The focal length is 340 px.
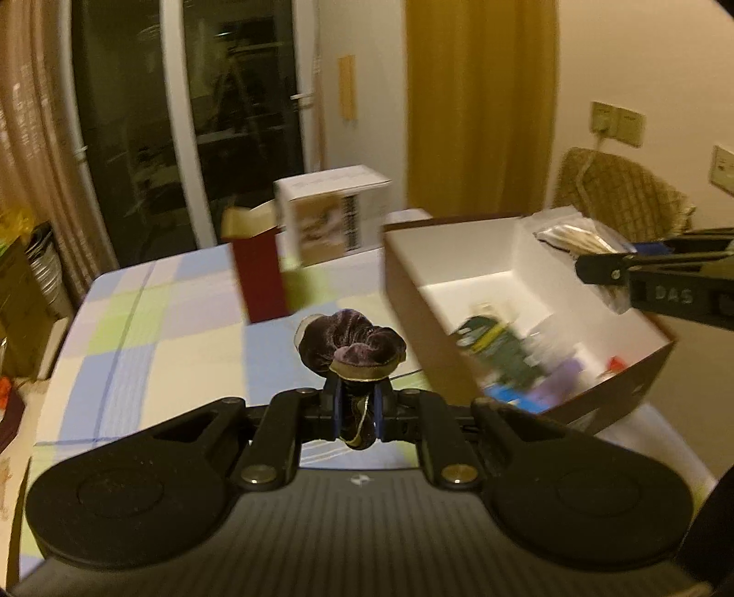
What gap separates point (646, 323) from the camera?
11.22 inches

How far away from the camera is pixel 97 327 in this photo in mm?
482

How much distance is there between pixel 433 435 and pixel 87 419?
1.584 ft

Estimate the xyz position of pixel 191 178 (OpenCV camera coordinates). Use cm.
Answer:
(-82.8, -56.2, 147.4)

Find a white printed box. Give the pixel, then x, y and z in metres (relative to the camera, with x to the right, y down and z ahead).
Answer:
(332, 213), at (-0.047, -0.136, 0.580)

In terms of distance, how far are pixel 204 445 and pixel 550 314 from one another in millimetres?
528

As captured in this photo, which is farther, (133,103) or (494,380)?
(133,103)

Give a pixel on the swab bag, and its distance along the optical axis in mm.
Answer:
[576, 238], 200 mm

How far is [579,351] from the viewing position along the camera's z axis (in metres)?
0.408

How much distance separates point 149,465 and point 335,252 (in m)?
0.581

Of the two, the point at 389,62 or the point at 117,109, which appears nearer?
the point at 389,62

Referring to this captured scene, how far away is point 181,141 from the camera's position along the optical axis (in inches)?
53.45

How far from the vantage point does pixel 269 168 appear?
1.735 m

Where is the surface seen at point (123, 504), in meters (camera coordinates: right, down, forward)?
(-0.043, 0.038, 0.041)

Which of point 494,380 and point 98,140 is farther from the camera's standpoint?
point 98,140

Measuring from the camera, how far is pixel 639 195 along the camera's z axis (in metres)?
0.581

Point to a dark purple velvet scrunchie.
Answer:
(350,341)

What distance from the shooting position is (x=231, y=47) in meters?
1.302

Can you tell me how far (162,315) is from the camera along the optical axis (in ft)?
1.682

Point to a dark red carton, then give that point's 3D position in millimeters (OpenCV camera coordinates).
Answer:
(259, 276), at (-137, -22, 453)

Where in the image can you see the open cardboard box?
(462, 244)

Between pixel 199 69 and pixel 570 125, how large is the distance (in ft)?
5.343
